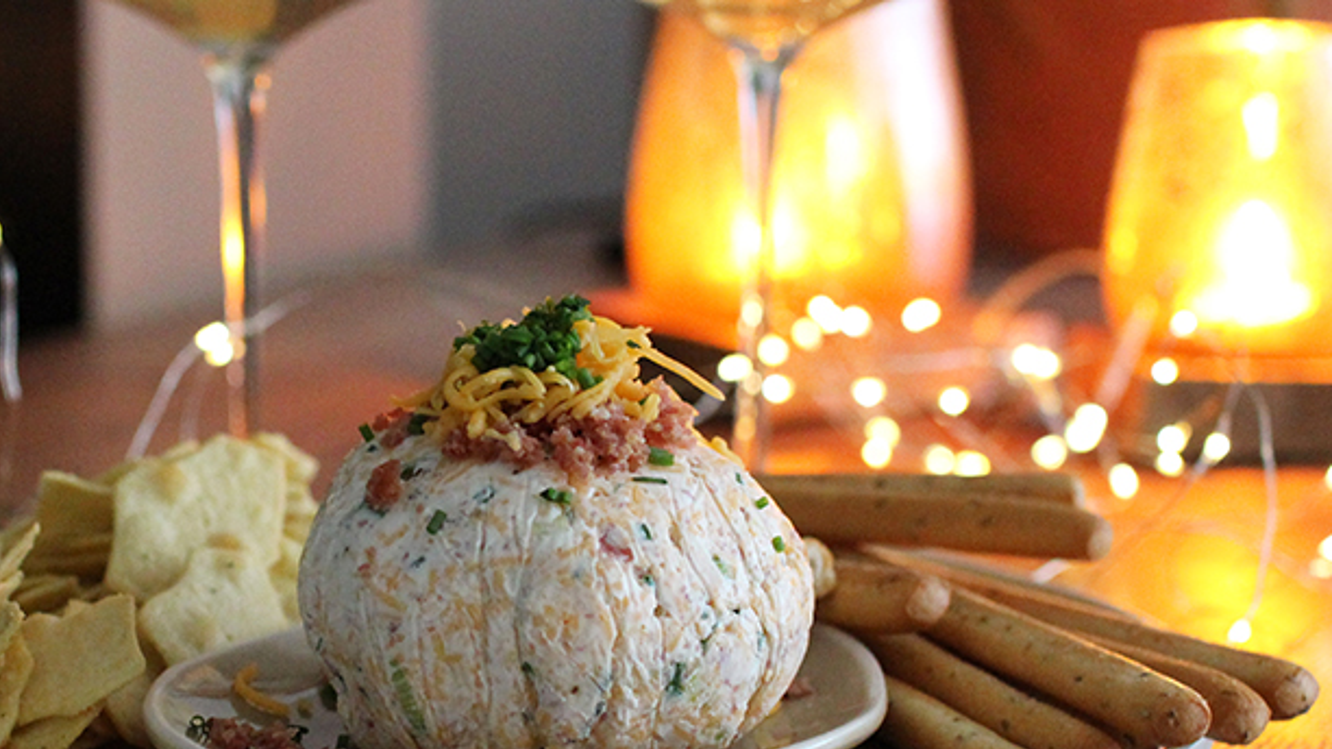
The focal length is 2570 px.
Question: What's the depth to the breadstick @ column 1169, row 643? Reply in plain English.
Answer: The scene depth at the breadstick @ column 1169, row 643 is 61.5 cm.

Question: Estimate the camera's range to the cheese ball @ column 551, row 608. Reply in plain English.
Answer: Measured from the camera, the cheese ball @ column 551, row 608 is 54.3 cm away.

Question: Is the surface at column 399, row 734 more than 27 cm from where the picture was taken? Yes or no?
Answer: Yes.

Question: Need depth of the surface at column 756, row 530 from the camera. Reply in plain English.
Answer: The estimated depth of the surface at column 756, row 530 from the camera is 57.6 cm.

